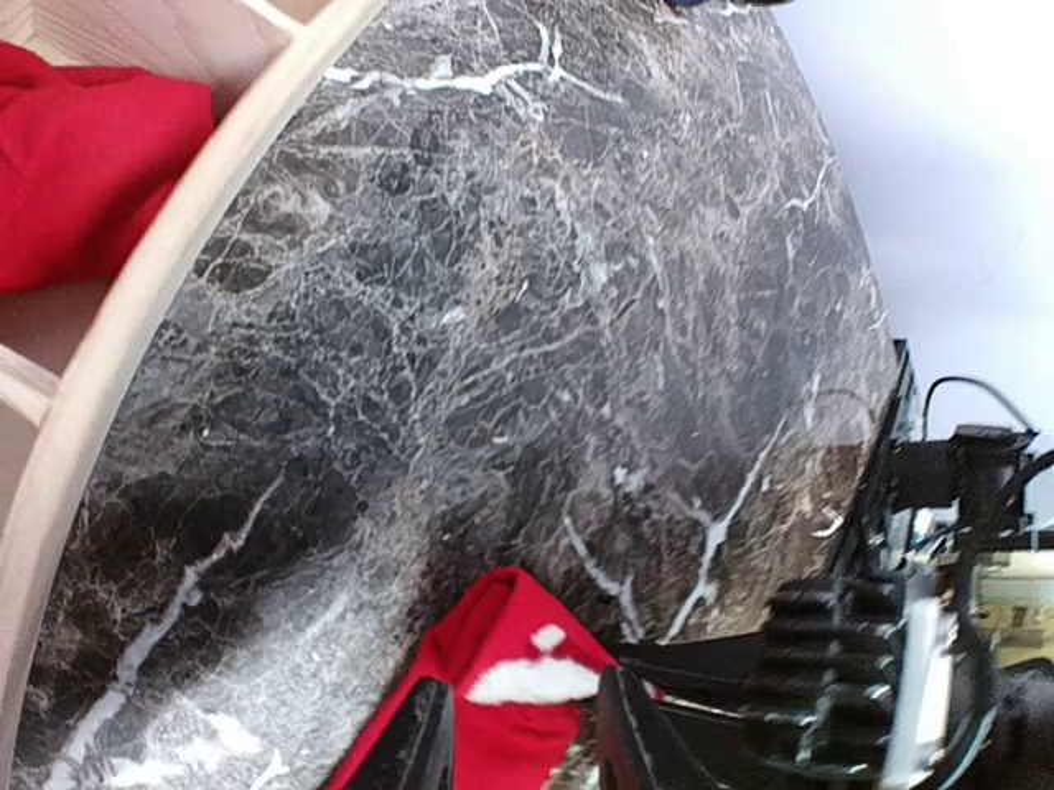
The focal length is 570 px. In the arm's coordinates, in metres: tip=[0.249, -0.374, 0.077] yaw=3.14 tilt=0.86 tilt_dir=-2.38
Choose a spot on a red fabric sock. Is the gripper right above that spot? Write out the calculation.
Red fabric sock: at (506, 642)
Going straight down, the gripper lands at: (365, 618)
Gap right in the picture ≈ 0.030 m
Gap up in the picture ≈ -0.006 m
Picture right, in the arm's axes = (cos(yaw), sin(yaw)) = (cos(3.14), sin(3.14)) = (-1.000, 0.002)
Picture up, in the arm's axes = (-sin(yaw), cos(yaw)) = (-0.002, -1.000)
Move = gap right × picture right + gap up × picture up = 0.030 × (-1.000, 0.002) + (-0.006) × (-0.002, -1.000) = (-0.030, 0.006) m
Target = tip + move = (0.249, -0.374) + (-0.030, 0.006) = (0.219, -0.368) m
Distance to move = √((-0.030)² + 0.006²) = 0.031 m
Lined up (within 0.02 m)? 0.031 ≥ 0.02, so no
